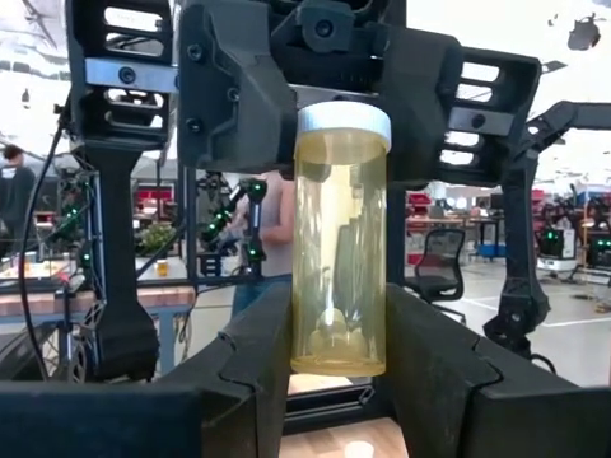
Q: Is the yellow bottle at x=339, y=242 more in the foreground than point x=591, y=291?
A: Yes
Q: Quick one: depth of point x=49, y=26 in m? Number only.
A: 4.41
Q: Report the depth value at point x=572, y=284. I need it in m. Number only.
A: 4.97
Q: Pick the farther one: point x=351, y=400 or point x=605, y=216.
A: point x=605, y=216
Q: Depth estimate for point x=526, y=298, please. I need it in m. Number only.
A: 0.64
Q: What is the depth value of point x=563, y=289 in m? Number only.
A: 4.78
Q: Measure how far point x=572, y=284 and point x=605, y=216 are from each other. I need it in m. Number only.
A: 0.88
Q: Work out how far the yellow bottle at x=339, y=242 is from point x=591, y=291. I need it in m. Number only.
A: 5.53
